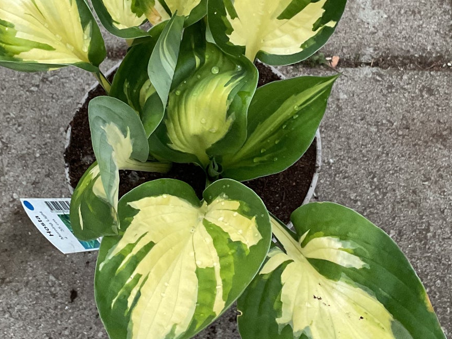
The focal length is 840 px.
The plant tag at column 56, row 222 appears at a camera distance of 51.2 centimetres.
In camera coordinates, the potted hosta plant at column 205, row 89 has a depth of 46.8 centimetres.
